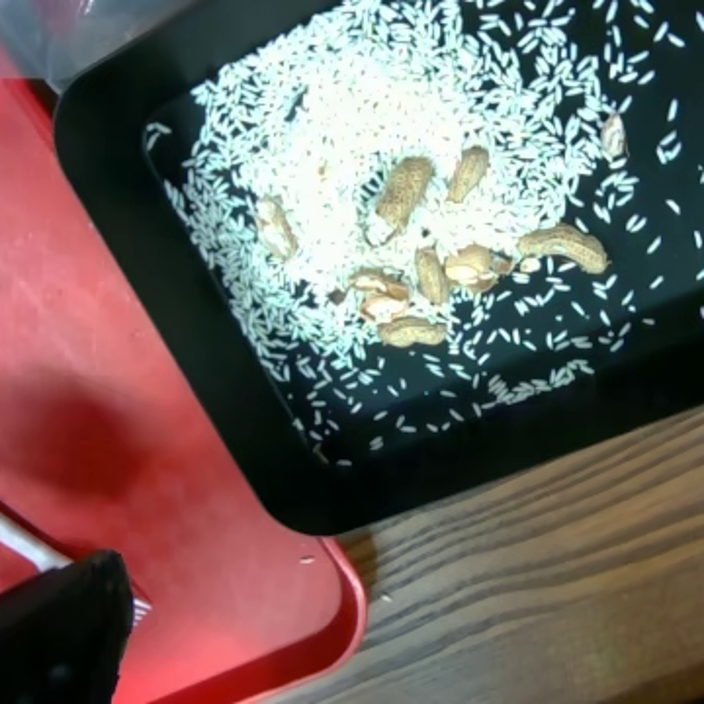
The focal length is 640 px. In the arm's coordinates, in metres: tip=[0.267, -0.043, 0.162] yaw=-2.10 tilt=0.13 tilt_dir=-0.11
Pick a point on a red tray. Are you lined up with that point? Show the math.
Red tray: pixel (42, 401)
Spot straight below the gripper: (459, 311)
Gap right in the picture ≈ -0.188 m
Gap up in the picture ≈ -0.047 m
Picture right, in the arm's axes = (cos(yaw), sin(yaw)) = (cos(-2.10), sin(-2.10)) = (-0.505, -0.863)
Picture up, in the arm's axes = (-sin(yaw), cos(yaw)) = (0.863, -0.505)
Move = gap right × picture right + gap up × picture up = -0.188 × (-0.505, -0.863) + (-0.047) × (0.863, -0.505) = (0.054, 0.186) m
Goal = tip + move = (0.267, -0.043) + (0.054, 0.186) = (0.321, 0.143) m
Distance to move = √(0.054² + 0.186²) = 0.194 m
Lined up (within 0.02 m)? 0.194 ≥ 0.02, so no
